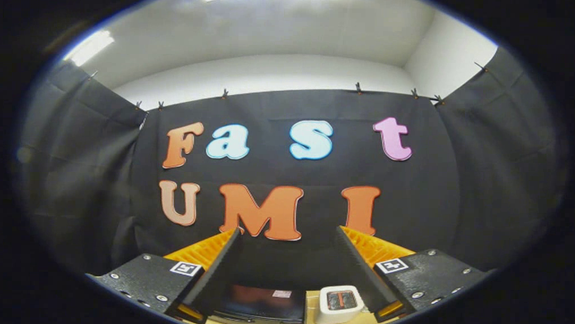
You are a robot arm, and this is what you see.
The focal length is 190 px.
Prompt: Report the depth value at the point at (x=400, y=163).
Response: 83.6 centimeters.

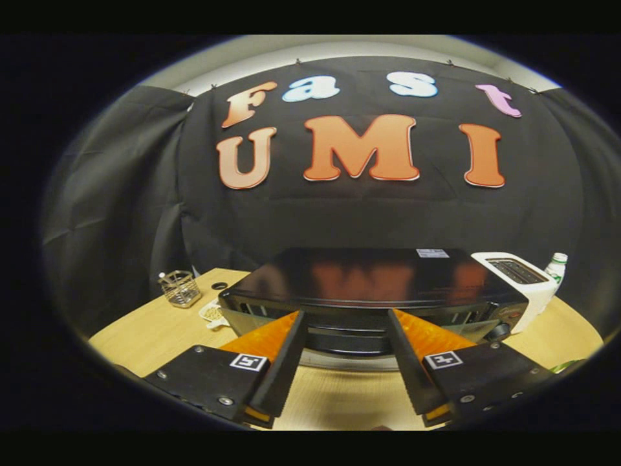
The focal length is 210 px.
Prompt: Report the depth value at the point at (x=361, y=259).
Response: 35.7 centimeters.

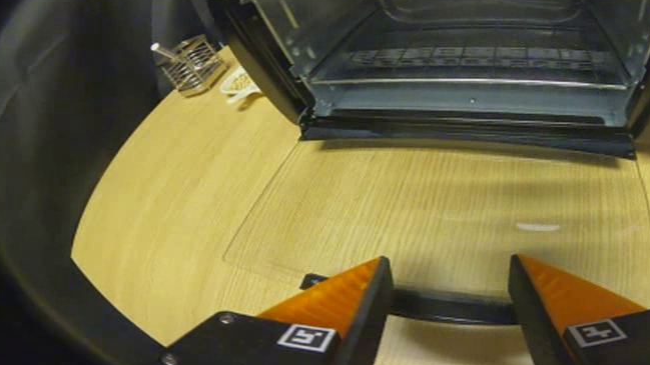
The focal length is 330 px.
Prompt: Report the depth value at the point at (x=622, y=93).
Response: 15.2 centimeters.

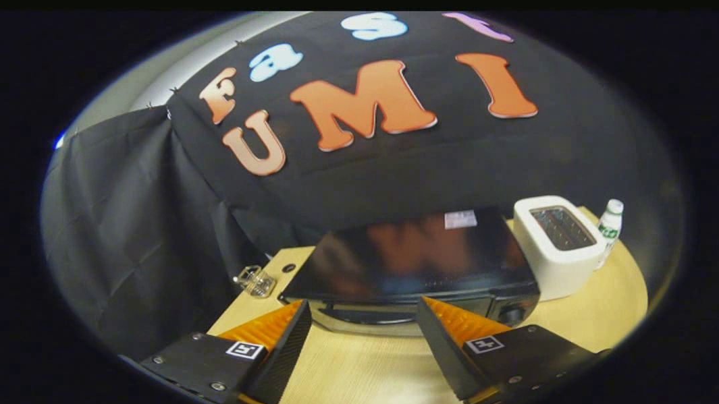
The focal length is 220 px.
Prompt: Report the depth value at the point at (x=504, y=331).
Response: 7.5 centimeters.

